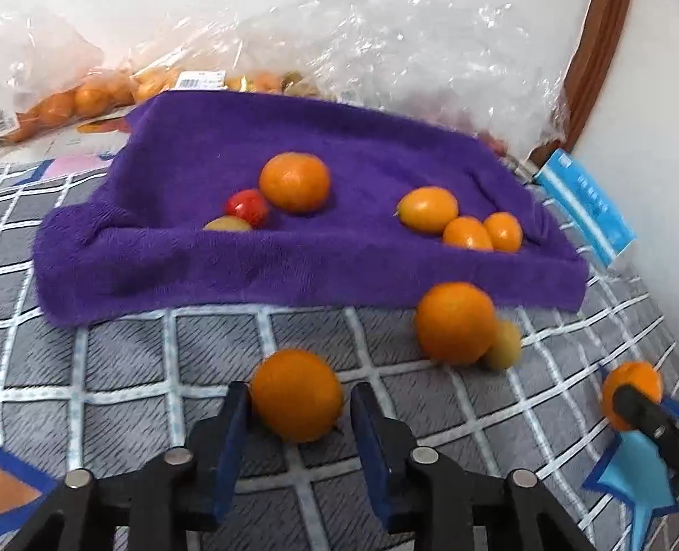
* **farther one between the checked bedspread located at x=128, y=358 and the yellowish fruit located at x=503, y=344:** The yellowish fruit.
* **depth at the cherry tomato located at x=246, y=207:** 0.165 metres.
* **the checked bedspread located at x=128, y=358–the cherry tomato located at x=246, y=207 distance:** 0.092 metres.
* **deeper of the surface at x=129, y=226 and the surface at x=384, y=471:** The surface at x=129, y=226.
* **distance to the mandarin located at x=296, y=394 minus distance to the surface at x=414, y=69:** -0.206 metres.
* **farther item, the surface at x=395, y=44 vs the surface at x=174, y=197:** The surface at x=395, y=44.
